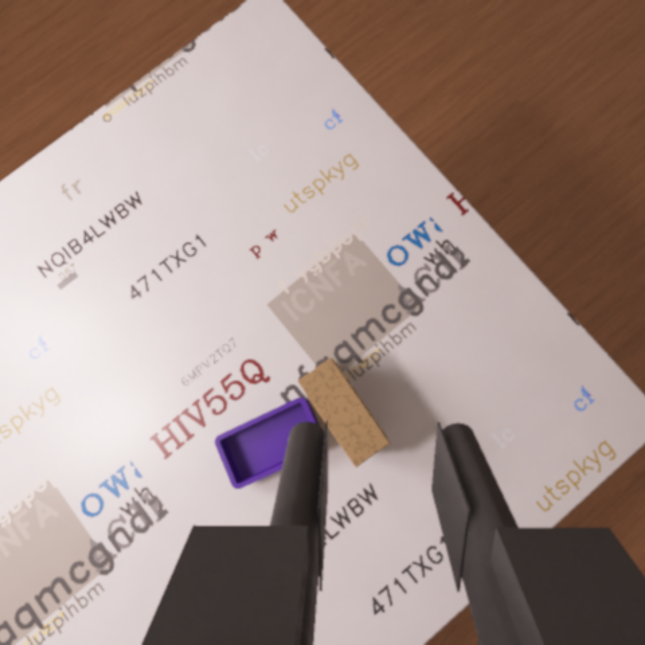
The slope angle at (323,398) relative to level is 0 deg.
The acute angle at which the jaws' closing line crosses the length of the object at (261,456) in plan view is 26 deg.
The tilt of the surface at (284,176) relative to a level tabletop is 0 deg.
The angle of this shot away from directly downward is 9 deg.
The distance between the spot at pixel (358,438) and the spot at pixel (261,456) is 3.9 inches.
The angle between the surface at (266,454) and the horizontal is 0 deg.
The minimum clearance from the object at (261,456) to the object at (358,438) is 0.3 inches.
